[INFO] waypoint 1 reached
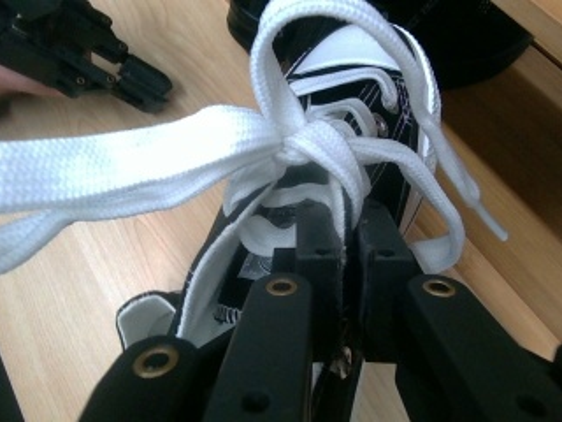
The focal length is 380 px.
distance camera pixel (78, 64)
0.268 m
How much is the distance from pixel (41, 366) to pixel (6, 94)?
0.252 m
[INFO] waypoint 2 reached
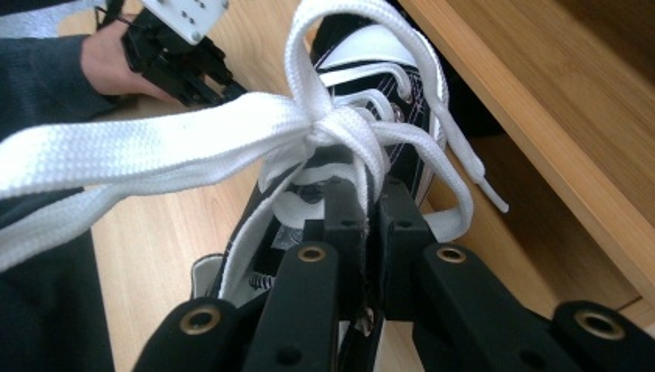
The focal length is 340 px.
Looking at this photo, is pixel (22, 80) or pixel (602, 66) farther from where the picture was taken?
Pixel (22, 80)
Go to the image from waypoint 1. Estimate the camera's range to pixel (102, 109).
0.354 m
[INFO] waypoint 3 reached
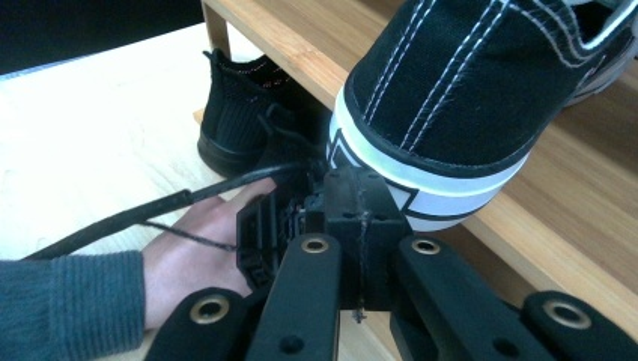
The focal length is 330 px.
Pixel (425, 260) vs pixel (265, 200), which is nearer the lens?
Pixel (425, 260)
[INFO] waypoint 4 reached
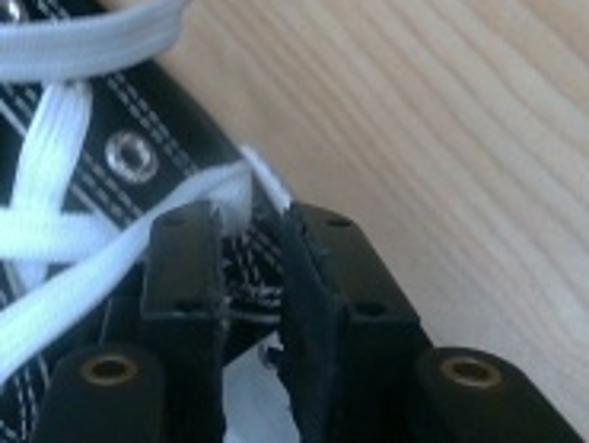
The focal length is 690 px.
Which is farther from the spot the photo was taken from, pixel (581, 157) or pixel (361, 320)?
Pixel (581, 157)
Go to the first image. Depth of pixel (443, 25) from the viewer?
0.317 m
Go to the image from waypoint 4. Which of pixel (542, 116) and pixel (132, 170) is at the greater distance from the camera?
Pixel (542, 116)
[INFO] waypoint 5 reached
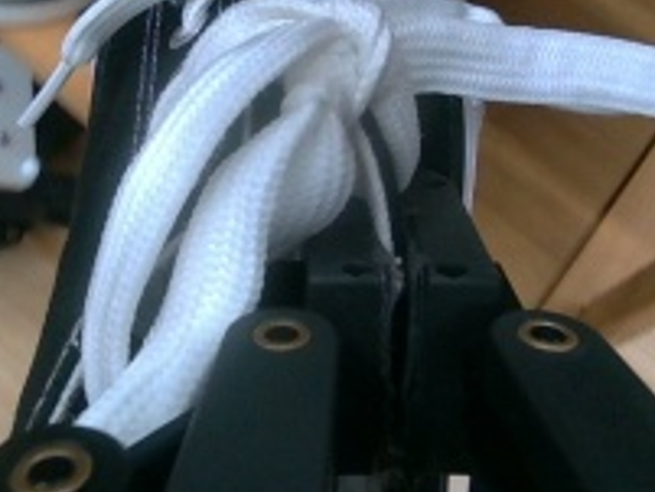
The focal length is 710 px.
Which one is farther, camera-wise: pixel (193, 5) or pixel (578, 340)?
Pixel (193, 5)
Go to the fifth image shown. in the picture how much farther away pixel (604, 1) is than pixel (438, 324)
0.182 m
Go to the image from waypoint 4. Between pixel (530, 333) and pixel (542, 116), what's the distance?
0.056 m
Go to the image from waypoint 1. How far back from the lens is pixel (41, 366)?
0.276 m
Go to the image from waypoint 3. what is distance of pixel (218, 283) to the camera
0.215 m
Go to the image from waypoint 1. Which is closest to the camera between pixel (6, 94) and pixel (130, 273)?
Pixel (130, 273)
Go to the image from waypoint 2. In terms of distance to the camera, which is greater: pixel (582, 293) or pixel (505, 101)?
Pixel (582, 293)
